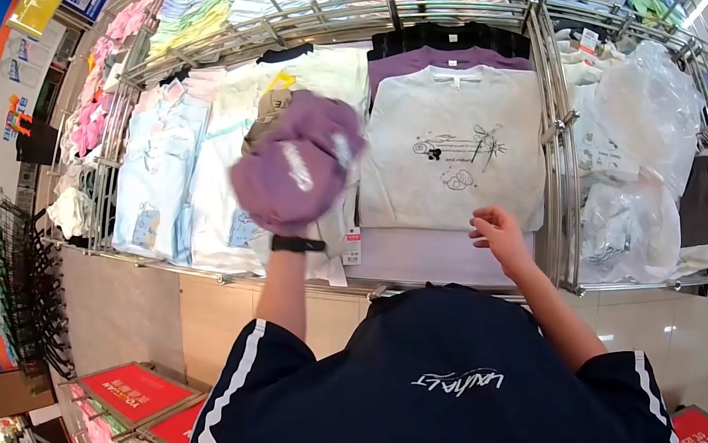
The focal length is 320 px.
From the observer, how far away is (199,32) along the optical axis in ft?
3.153

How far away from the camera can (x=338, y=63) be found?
820 millimetres

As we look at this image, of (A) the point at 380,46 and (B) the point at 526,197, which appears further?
(A) the point at 380,46

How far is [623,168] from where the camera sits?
571 millimetres

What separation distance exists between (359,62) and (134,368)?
8.165 feet

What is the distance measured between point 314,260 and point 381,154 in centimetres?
30.3

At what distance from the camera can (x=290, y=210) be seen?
1.401 feet

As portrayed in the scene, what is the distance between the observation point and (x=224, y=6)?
0.941 m

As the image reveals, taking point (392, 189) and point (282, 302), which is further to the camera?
point (392, 189)

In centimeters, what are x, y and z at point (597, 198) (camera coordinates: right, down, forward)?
(52.3, -5.3, 52.9)

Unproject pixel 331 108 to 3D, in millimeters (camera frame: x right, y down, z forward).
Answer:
(-35, -165, 441)

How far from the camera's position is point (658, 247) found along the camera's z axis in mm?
515

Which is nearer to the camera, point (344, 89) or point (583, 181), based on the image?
point (583, 181)

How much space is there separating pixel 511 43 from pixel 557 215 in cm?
49.6

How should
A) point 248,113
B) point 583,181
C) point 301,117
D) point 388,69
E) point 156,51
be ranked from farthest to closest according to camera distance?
1. point 156,51
2. point 248,113
3. point 388,69
4. point 583,181
5. point 301,117

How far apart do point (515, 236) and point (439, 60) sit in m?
0.542

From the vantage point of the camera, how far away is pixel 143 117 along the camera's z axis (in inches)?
40.81

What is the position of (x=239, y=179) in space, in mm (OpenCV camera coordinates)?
(-182, -67, 472)

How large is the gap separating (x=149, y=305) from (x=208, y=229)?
1.667 meters

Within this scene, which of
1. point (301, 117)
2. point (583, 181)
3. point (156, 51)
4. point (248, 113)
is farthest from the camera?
point (156, 51)

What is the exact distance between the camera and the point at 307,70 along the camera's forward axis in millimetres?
841

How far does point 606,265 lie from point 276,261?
2.324 feet

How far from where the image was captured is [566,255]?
574mm
